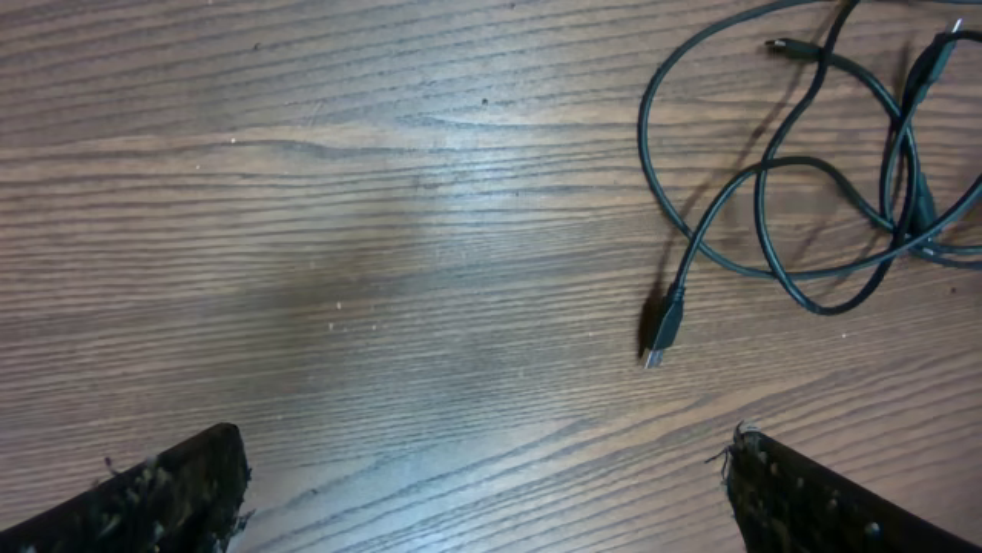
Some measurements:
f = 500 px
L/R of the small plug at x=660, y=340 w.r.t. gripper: right
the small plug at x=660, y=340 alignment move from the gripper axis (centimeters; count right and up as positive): [9, -7]
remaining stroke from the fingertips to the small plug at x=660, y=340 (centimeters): 15
